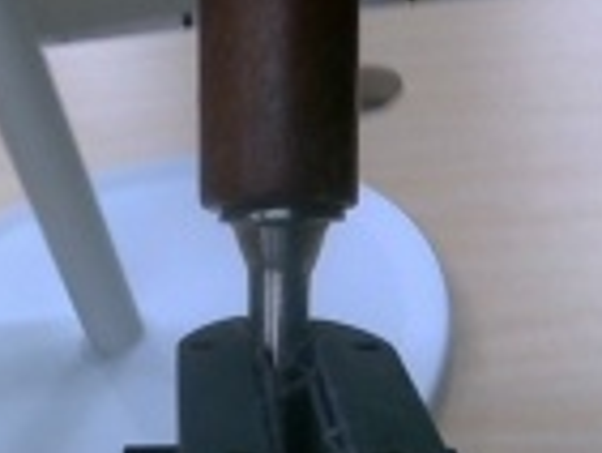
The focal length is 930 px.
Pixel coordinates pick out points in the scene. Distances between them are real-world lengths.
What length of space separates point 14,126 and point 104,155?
173mm

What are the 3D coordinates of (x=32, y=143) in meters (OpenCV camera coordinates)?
(-0.072, -0.022, 0.245)

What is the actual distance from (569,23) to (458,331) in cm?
19.9

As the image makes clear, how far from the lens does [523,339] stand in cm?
27.8

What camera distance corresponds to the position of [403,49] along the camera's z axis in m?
0.442

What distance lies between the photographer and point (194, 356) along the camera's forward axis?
0.101m

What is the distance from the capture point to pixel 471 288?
0.986 feet

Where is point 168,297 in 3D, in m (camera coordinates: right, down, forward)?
(-0.044, 0.023, 0.304)

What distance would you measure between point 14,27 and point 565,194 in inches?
7.64

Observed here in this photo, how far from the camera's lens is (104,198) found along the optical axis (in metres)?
0.364

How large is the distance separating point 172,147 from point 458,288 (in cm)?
15.9

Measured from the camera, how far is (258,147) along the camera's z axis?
102mm

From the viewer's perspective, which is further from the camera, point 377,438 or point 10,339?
point 10,339

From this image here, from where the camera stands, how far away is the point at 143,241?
33.4 cm

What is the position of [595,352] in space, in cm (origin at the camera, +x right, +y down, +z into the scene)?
(8.2, 3.6, 27.0)

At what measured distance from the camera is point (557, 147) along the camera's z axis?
0.357 m

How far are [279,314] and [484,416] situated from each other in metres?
0.166

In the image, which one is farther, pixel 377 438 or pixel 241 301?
pixel 241 301

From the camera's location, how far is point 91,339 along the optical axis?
0.287 meters

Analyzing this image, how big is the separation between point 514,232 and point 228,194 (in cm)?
23.0
